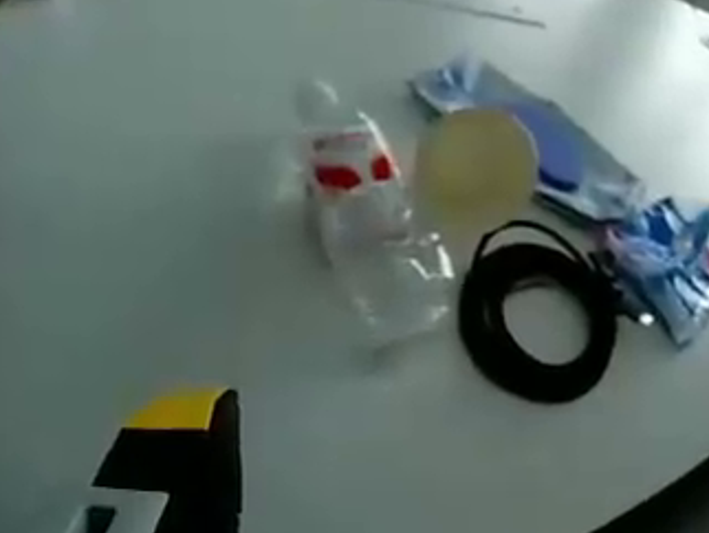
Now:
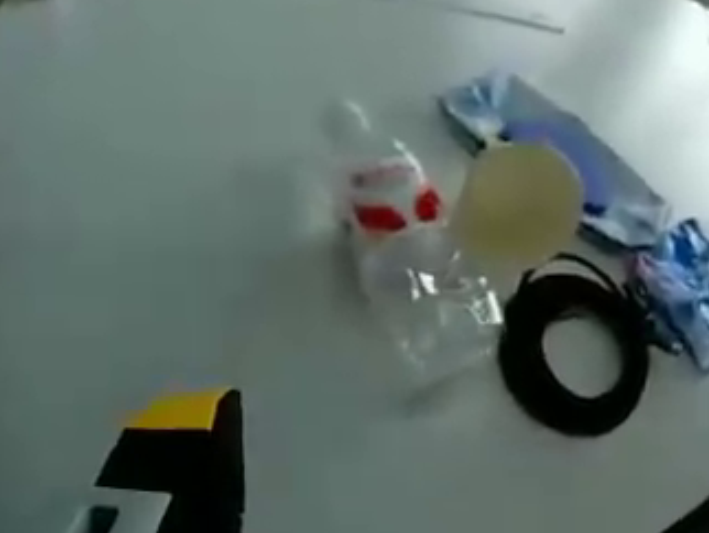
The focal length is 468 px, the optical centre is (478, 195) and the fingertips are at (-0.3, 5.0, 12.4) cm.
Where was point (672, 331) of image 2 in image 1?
[643, 302]
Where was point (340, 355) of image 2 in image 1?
[301, 315]
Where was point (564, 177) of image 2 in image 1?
[520, 142]
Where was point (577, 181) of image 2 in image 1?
[533, 145]
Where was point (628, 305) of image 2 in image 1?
[595, 275]
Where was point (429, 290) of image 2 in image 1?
[388, 251]
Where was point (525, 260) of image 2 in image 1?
[482, 222]
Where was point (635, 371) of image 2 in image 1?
[602, 339]
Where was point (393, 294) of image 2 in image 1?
[354, 256]
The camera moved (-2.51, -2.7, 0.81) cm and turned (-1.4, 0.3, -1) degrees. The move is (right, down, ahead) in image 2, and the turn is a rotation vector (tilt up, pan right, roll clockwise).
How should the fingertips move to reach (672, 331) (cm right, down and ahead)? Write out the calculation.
Match in image 1: (643, 302)
Lens distortion: too large to triangulate
Depth by eye ≈ 30.7 cm
Right of the camera ≈ 14.0 cm
Down from the camera ≈ 9.8 cm
Offset = (right, down, depth) − fingertips = (14.0, 9.8, 30.7) − (-0.3, 5.0, 12.4) = (14.3, 4.8, 18.3) cm
Between the fingers? no
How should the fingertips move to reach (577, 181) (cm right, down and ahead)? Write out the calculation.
Match in image 1: (533, 145)
Lens distortion: small
Corrected for the turn = (533, 145) rotated by (1.4, -0.3, 1) degrees = (532, 134)
Disparity in y = 134 − 181 = -47 px
Pixels from centre = 134 − 195 = -61 px
Depth = (focal length × move down − pixels from centre × move ahead) ÷ disparity = (468 × (-2.7) − (-61) × 0.81) ÷ (-47) = (-1263.6 − (-49.41)) ÷ (-47) = -1214.19 ÷ (-47) = 25.8 cm
Right of the camera = (x − centre x) × depth ÷ focal length = (577 − 478) × 25.8 ÷ 468 = 5.5 cm
Down from the camera = (y − centre y) × depth ÷ focal length = (181 − 195) × 25.8 ÷ 468 = -0.8 cm
Offset = (right, down, depth) − fingertips = (5.5, -0.8, 25.8) − (-0.3, 5.0, 12.4) = (5.8, -5.8, 13.4) cm
Between the fingers? no
